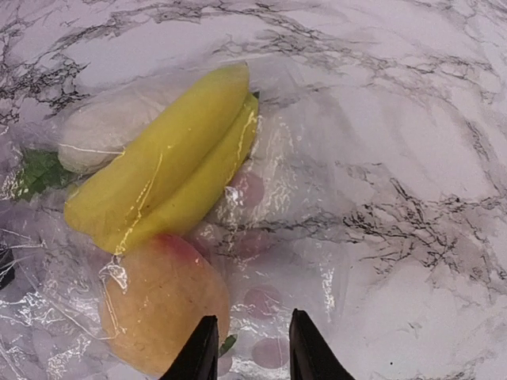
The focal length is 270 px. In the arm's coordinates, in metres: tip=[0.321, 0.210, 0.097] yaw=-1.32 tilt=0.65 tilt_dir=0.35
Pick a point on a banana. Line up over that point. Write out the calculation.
Banana: pixel (123, 191)
Spot straight below the gripper: (260, 285)
Offset right in the image ≈ -0.070 m
Offset up in the image ≈ 0.056 m
Image right, in the arm's axes = (cos(yaw), sin(yaw)) = (cos(-1.32), sin(-1.32)) = (0.248, -0.969)
Image up, in the arm's axes = (-sin(yaw), cos(yaw)) = (0.969, 0.248)
Move = offset right × image right + offset up × image up = -0.070 × (0.248, -0.969) + 0.056 × (0.969, 0.248) = (0.037, 0.082) m
Target = tip + move = (0.321, 0.210) + (0.037, 0.082) = (0.358, 0.292) m
Distance to move = √(0.037² + 0.082²) = 0.090 m
Lined up before the move (within 0.02 m)? 0.090 ≥ 0.02, so no
